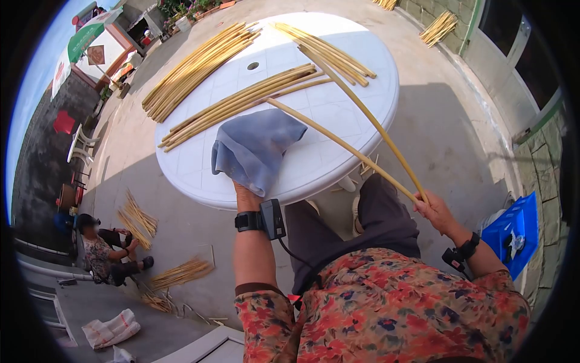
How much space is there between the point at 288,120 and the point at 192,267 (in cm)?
133.7

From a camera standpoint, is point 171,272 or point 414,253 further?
point 171,272

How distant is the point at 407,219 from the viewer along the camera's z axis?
472 millimetres

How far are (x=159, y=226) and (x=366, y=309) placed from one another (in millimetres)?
1834

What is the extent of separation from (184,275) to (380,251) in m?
1.42

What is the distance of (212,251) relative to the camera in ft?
3.79

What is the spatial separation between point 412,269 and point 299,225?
410 millimetres

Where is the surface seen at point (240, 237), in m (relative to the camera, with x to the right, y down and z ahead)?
(-0.091, 0.105, 0.322)

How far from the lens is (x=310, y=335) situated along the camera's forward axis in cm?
18.3

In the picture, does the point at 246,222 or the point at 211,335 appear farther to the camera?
the point at 211,335

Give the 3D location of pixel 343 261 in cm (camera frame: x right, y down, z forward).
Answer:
(12.7, 19.7, 40.5)

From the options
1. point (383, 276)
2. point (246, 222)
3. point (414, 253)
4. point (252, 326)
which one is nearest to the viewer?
point (252, 326)

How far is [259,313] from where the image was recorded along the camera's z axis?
0.22m

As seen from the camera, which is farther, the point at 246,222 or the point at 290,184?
the point at 290,184

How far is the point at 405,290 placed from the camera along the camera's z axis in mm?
188

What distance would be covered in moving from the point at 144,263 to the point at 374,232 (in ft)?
6.46

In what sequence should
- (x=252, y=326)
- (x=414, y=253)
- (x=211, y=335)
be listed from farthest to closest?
(x=211, y=335), (x=414, y=253), (x=252, y=326)

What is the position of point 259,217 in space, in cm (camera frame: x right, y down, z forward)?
(-5.8, 7.0, 33.8)

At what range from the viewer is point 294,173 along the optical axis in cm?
39.2

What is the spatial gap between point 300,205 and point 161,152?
1.731 feet

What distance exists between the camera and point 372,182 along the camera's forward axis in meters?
0.62

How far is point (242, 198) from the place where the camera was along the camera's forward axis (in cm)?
35.4

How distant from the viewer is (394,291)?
7.79 inches
